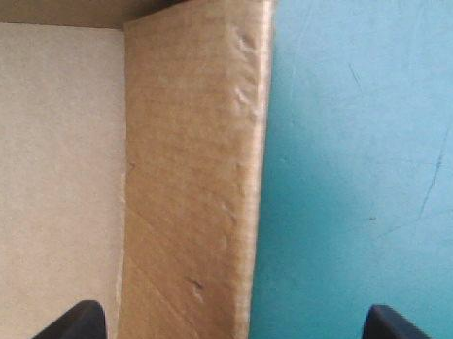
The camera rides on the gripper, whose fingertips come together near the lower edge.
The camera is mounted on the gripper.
From the end effector fingertips to the box at pixel <40, 220> it is 146 mm.
From the end effector fingertips to the teal-green cover at pixel <400, 196> it is 124 mm.
